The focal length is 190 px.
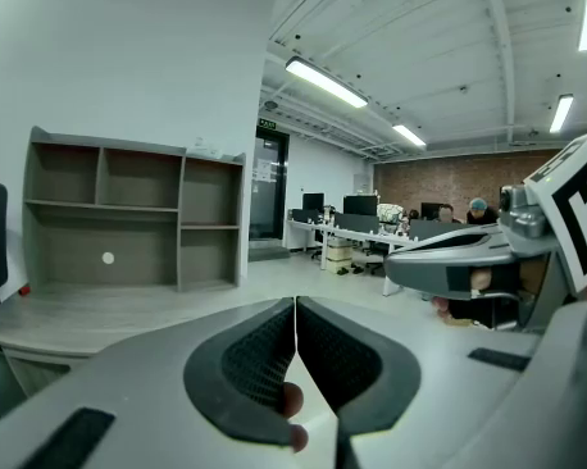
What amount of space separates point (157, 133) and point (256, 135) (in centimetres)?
330.8

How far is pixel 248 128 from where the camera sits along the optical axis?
0.875 m

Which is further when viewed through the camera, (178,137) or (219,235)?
(219,235)

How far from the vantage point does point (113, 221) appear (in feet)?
2.053

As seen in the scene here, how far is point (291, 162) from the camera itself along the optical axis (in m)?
3.954

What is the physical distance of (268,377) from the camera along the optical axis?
0.089 meters

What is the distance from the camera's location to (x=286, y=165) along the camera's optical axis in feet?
12.772

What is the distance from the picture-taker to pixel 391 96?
234.0cm

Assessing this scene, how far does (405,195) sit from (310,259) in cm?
317.6

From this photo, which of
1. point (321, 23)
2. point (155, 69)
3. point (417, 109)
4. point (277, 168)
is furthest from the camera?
point (277, 168)

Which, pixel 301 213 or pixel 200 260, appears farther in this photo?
pixel 301 213

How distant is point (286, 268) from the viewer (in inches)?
127.99

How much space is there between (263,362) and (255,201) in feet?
12.675

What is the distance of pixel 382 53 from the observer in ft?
4.835

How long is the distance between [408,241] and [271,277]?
1877 millimetres

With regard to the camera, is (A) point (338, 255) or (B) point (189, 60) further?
(A) point (338, 255)

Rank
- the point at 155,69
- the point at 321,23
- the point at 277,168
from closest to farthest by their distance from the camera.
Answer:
the point at 155,69
the point at 321,23
the point at 277,168

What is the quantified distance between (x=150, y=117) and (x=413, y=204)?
216.18 inches

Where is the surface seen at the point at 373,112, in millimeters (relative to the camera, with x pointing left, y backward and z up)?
(-1319, -2599, 1934)

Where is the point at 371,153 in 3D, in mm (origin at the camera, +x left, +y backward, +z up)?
(-2163, -4806, 2193)

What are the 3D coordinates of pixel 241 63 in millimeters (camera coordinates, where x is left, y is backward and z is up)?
(279, -766, 902)

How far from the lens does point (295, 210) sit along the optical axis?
12.605ft

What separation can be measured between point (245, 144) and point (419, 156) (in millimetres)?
5048
